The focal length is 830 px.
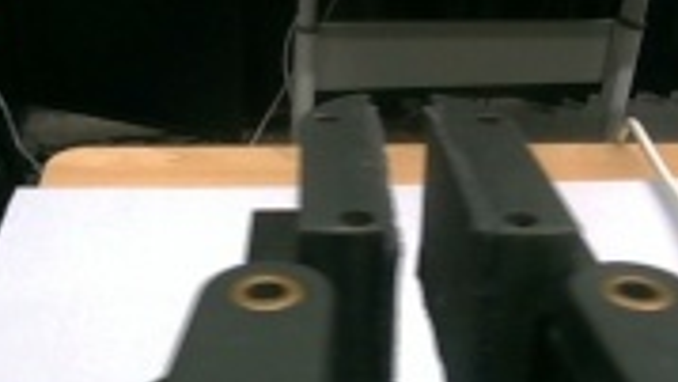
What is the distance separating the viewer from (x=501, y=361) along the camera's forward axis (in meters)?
0.086

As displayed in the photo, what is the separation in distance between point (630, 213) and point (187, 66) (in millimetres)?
1697

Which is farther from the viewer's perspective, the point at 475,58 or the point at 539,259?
the point at 475,58

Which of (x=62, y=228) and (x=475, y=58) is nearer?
(x=62, y=228)

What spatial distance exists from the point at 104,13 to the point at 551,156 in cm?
166.4

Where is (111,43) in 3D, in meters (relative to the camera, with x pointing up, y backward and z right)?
(0.364, -2.038, -0.561)

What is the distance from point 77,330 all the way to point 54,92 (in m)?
1.885

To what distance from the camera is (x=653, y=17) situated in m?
2.683

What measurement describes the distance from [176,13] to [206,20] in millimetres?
75

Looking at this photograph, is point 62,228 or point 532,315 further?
point 62,228

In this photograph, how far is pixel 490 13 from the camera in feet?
7.852

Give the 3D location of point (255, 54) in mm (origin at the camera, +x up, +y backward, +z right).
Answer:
(337, -2047, -206)

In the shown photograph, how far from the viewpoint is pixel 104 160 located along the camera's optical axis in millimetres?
538

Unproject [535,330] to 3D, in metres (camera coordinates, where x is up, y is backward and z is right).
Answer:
(-0.015, -0.085, 0.020)

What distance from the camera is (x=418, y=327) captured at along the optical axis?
1.187 ft

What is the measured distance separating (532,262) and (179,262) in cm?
32.9

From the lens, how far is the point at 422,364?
33.8 cm

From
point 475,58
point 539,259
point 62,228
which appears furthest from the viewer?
point 475,58

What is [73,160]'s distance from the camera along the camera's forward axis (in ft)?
1.762

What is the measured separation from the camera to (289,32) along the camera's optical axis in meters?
2.015

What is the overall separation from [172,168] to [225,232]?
0.118 m

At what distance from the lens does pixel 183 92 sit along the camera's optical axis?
2.072m

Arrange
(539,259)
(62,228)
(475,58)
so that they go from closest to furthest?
(539,259)
(62,228)
(475,58)
